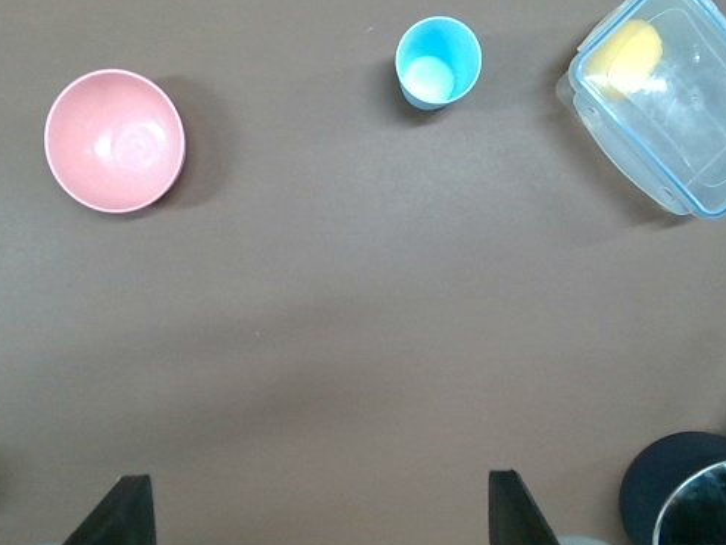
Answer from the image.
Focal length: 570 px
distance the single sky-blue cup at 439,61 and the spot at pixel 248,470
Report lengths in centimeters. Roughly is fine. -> Roughly 48 cm.
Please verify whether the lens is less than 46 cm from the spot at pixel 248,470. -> No.
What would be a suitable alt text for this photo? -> A pink bowl, a blue cup and a clear lidded container sit on a plain grey-brown surface, with dark gripper fingers at the bottom edge.
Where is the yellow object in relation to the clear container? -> The yellow object is inside the clear container.
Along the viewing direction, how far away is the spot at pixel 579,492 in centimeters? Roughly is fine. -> Roughly 62 cm.
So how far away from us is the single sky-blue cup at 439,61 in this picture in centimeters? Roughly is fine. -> Roughly 57 cm.
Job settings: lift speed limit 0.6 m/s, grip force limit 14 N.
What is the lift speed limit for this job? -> 0.6 m/s
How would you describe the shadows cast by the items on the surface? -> Soft-edged
